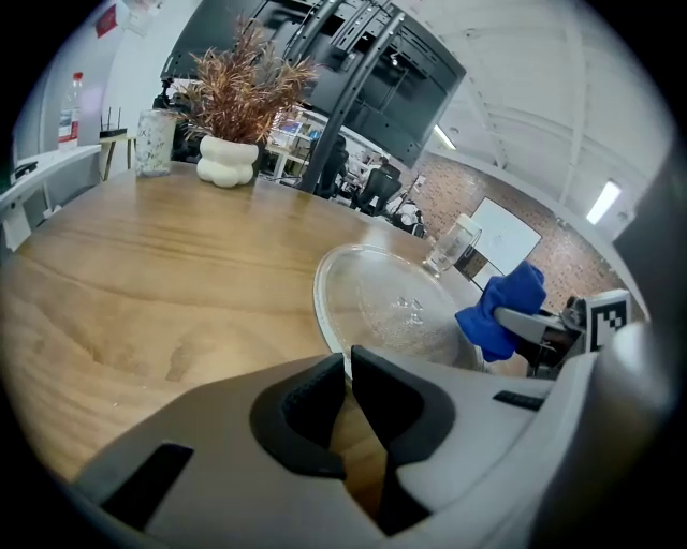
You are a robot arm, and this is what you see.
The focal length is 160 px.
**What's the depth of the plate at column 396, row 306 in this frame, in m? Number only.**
0.190

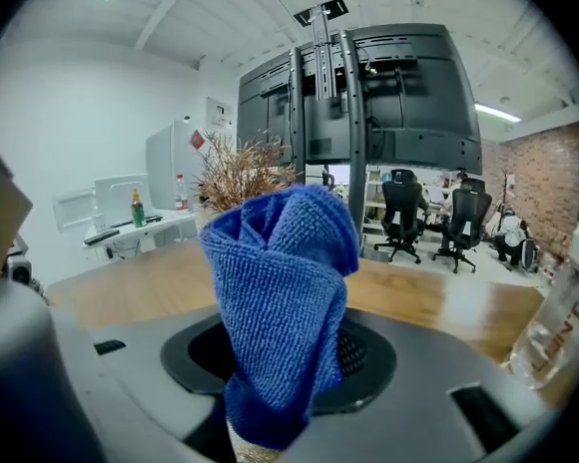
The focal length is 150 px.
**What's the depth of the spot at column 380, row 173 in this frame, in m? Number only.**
2.487

